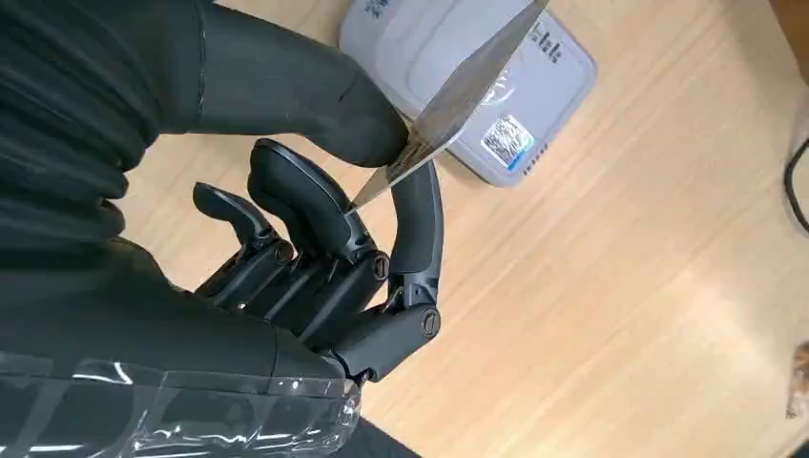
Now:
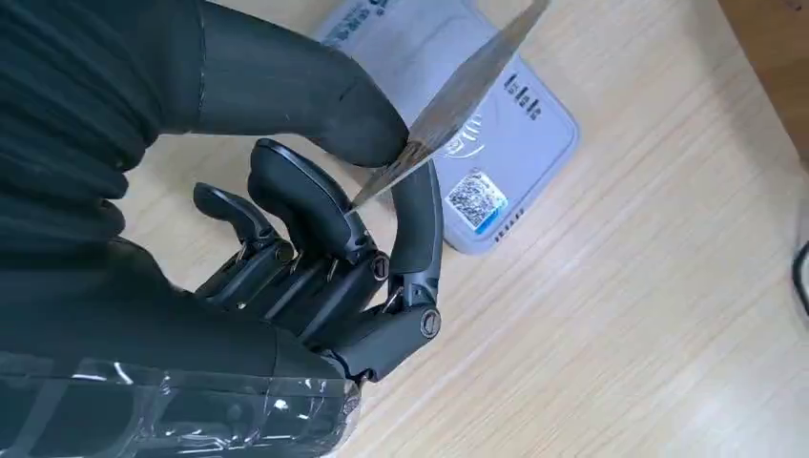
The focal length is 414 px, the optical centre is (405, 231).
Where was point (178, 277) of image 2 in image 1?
hidden
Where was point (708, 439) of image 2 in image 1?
[699, 326]
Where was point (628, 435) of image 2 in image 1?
[633, 329]
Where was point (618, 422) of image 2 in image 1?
[625, 319]
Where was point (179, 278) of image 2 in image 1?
hidden
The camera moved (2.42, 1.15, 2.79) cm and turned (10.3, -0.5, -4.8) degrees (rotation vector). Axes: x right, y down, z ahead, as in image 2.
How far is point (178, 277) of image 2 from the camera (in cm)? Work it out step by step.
Same point in image 1: hidden, so can't triangulate
Depth by eye ≈ 20.5 cm
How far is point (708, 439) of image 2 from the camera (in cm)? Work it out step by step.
Same point in image 1: (699, 326)
Lens distortion: small
Corrected for the turn = (699, 326) rotated by (-10.3, 0.5, 4.8) degrees = (711, 437)
Disparity in x = 711 - 708 = 3 px, too small to triangulate
Depth by eye ≈ 32.0 cm
